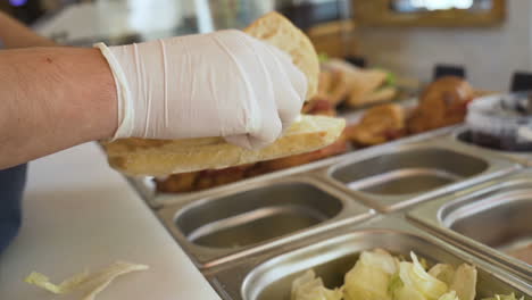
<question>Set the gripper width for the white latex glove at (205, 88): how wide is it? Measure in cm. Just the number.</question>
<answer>8.6</answer>
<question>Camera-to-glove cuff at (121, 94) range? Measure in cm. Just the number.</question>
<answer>68.1</answer>
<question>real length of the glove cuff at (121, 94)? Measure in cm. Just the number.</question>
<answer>7.8</answer>
